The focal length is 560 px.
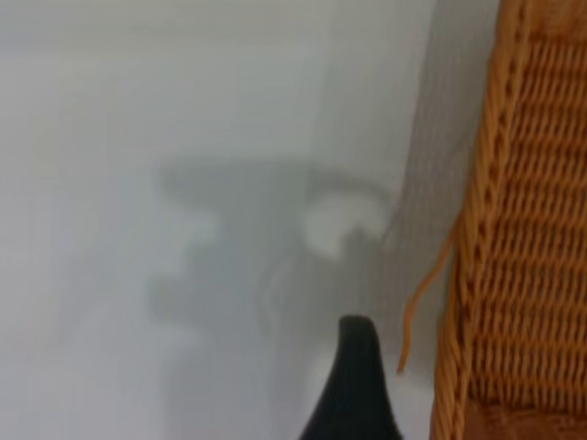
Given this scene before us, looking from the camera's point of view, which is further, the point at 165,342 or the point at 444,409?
the point at 165,342

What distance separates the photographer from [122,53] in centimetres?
35.8

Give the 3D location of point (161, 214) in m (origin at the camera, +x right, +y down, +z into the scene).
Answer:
(-0.087, -0.007, 0.354)

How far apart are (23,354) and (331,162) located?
0.735ft

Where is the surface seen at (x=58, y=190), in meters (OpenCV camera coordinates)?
(-0.150, -0.023, 0.352)

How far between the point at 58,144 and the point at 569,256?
324 mm

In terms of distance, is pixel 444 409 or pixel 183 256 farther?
pixel 183 256

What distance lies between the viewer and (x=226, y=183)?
356 mm

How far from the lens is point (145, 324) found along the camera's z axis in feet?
1.150

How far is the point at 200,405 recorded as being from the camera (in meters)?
0.350

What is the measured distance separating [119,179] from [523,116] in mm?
254

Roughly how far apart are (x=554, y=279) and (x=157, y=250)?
247 millimetres

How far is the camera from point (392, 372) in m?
0.356

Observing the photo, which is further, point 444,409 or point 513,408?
point 513,408

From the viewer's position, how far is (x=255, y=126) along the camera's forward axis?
35.9 cm

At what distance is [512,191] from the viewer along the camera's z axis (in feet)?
1.145

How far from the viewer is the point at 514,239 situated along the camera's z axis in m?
0.350

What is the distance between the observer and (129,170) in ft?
1.162

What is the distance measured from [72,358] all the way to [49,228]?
8.2 centimetres

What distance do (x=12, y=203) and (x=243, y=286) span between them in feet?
0.496

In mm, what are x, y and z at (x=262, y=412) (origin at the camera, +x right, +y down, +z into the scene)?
(-23, 116, 351)
